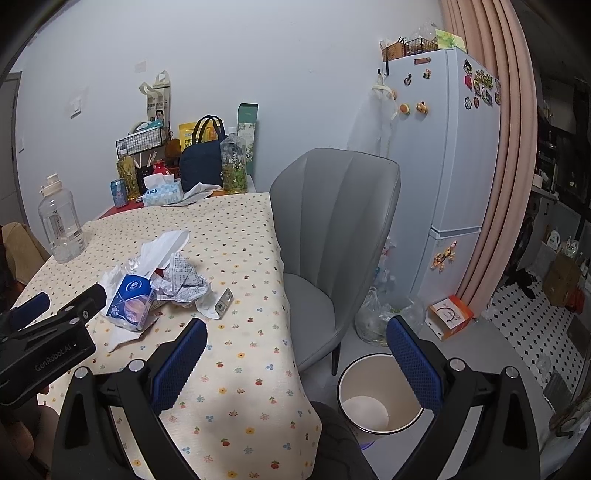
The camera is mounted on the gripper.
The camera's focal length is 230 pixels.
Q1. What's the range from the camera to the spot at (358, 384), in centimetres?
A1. 61.6cm

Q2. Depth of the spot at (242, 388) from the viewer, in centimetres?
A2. 19.0cm

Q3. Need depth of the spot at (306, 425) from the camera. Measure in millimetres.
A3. 175mm

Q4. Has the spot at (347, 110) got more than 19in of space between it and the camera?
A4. Yes

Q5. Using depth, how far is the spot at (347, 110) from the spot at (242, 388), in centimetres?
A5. 128.7cm

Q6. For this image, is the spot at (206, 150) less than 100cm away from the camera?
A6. Yes

